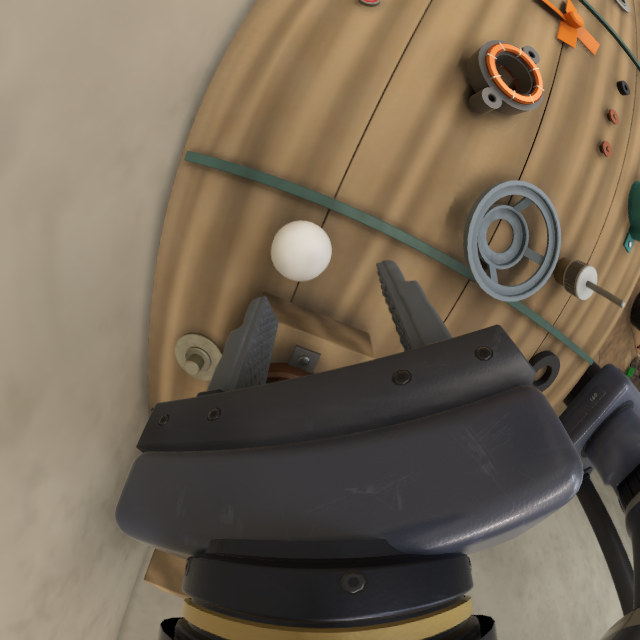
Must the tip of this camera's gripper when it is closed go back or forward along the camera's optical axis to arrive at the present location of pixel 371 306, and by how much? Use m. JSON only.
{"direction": "forward", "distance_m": 0.121}

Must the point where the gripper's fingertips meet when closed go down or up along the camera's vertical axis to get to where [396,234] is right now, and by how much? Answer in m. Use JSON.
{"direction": "up", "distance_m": 0.063}

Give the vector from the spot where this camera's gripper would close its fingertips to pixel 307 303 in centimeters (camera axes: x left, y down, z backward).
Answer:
(1.5, -0.2, -12.3)

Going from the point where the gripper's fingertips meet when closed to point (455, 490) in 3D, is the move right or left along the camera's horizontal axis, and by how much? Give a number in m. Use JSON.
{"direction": "right", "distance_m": 0.019}

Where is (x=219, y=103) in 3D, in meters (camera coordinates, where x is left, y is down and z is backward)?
(0.095, -0.204, -0.191)

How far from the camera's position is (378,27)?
14.8 cm

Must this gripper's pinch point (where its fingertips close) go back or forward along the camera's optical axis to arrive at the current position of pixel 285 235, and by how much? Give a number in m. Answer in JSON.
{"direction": "forward", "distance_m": 0.024}

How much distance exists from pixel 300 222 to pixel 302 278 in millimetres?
40

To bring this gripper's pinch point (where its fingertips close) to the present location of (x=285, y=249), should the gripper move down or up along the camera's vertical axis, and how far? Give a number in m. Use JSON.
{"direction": "up", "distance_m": 0.032}

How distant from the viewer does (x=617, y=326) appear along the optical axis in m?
1.082

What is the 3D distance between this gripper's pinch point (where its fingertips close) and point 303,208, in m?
0.120

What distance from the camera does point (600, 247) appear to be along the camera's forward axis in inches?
8.59

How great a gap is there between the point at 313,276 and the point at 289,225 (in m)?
0.040

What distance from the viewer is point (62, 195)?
10.9 centimetres

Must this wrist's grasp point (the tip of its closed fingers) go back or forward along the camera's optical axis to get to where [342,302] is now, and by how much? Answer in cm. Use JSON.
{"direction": "forward", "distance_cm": 12.1}

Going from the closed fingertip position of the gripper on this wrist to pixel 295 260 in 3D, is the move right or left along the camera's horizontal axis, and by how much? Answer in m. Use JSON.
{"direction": "left", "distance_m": 0.019}

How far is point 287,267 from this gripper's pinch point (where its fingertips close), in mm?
44

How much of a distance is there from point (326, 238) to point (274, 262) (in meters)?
0.041

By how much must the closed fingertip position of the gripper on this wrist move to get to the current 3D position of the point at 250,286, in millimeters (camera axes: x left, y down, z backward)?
(73, -19, -118)

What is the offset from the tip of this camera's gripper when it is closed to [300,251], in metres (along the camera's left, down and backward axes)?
(0.015, -0.030, -0.022)
